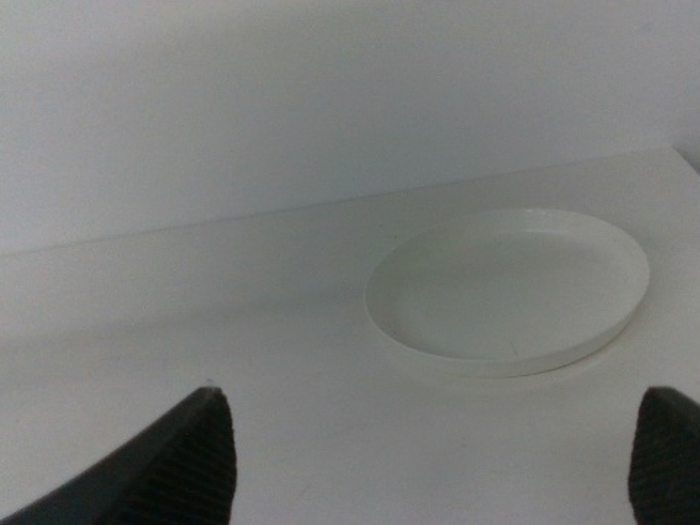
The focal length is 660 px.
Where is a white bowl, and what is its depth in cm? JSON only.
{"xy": [506, 286], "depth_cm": 45.1}
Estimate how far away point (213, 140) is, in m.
0.61
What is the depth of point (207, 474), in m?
0.10
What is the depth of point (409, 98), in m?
0.59
